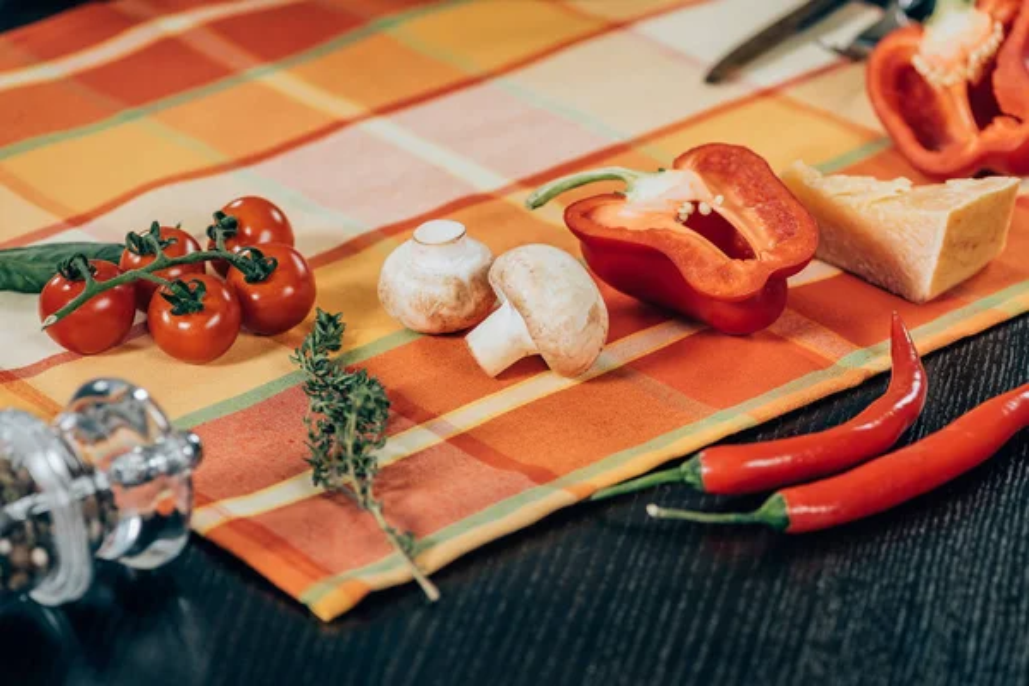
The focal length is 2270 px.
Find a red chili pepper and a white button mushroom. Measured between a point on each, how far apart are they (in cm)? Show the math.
Red chili pepper: pixel (810, 446), depth ≈ 72.5 cm
White button mushroom: pixel (541, 312), depth ≈ 76.6 cm
Offset across the image ≈ 9.6 cm
Depth offset = 76.6 − 72.5 = 4.1 cm
Straight-line distance = √(offset across the image² + depth offset²) = √(9.6² + 4.1²) = 10.4 cm
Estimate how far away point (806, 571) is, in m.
0.701
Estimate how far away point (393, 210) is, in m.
0.924
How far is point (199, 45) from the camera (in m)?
1.079
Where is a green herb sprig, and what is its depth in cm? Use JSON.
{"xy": [349, 429], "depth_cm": 73.0}
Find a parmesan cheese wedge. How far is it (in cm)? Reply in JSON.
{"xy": [906, 227], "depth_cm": 82.3}
